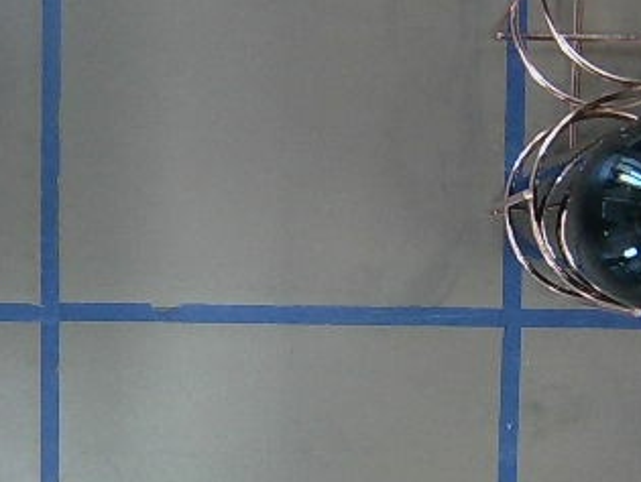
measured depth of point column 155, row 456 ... 499 millimeters
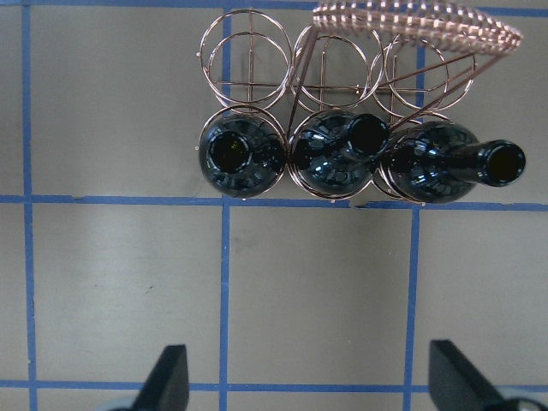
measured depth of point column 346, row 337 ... 507 millimeters
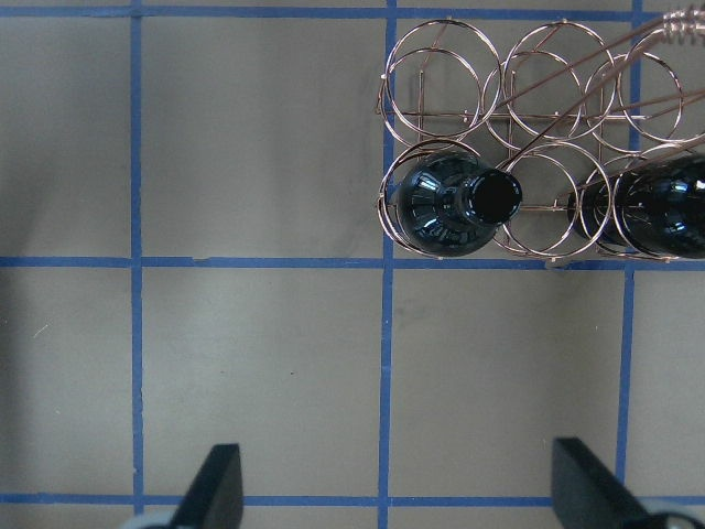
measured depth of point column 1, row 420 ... 503 millimeters
